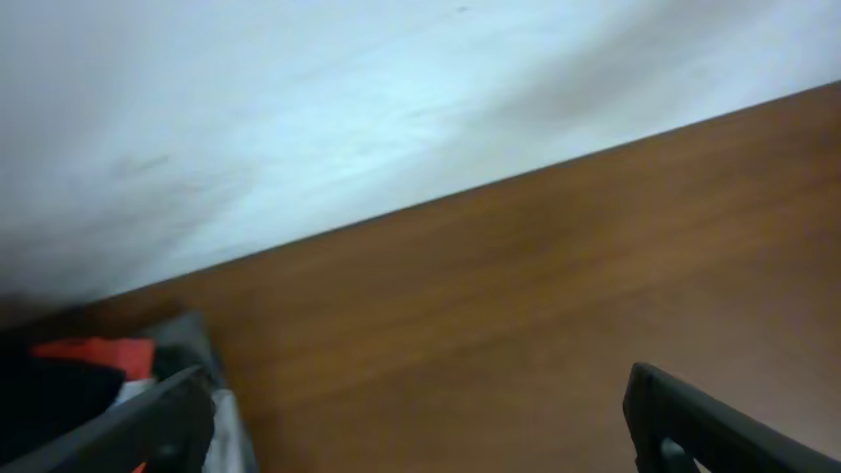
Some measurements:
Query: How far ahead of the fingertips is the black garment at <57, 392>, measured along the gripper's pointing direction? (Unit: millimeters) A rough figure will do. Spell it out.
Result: One hundred twenty-nine millimetres.
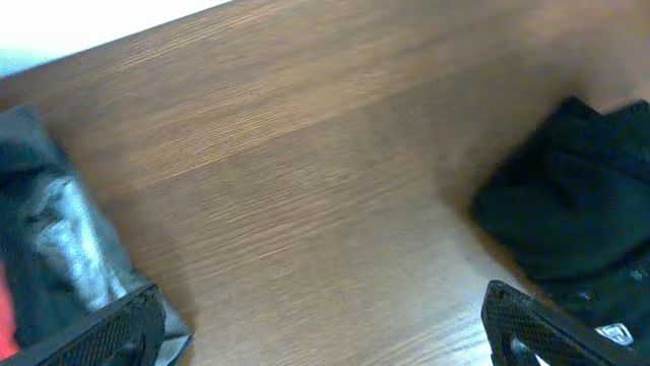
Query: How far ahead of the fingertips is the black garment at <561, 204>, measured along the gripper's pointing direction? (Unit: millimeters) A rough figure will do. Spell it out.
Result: One hundred eighty-two millimetres.
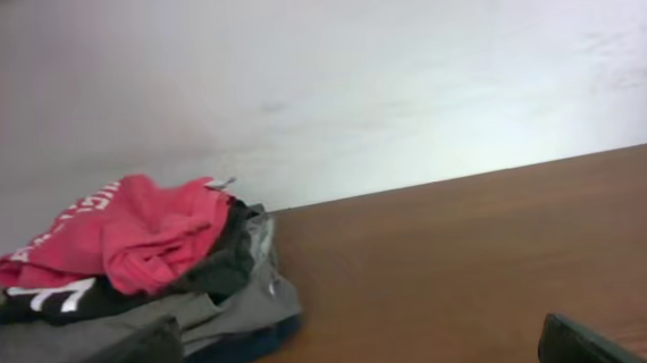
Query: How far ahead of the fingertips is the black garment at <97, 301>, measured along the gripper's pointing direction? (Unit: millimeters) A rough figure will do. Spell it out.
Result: One hundred eighty-four millimetres.
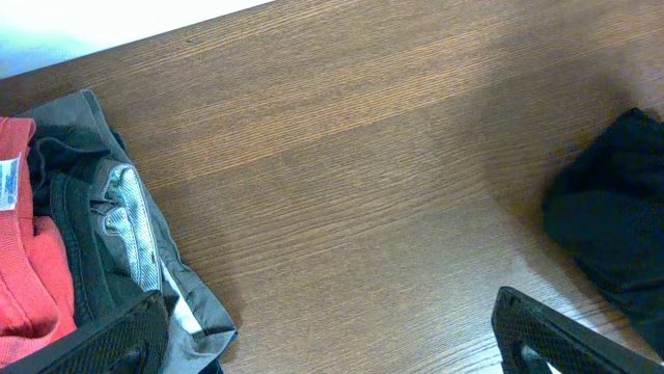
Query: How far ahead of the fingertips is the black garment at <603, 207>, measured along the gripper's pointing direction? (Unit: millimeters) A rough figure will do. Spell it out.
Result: One hundred eighty-eight millimetres.
